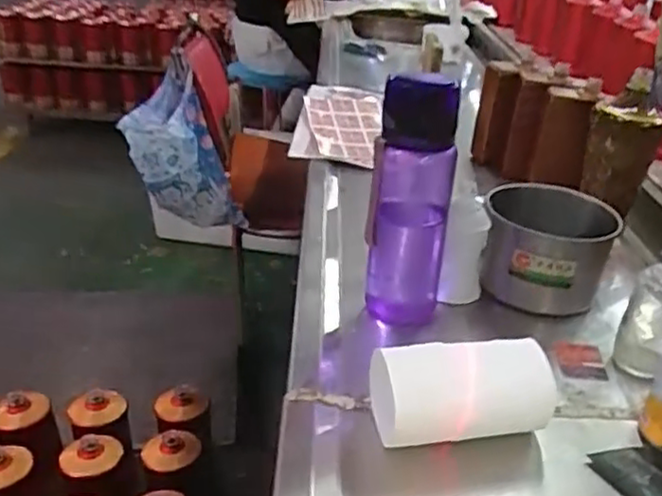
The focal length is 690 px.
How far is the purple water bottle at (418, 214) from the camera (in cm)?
63.7
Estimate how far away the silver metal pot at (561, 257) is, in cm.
73.8
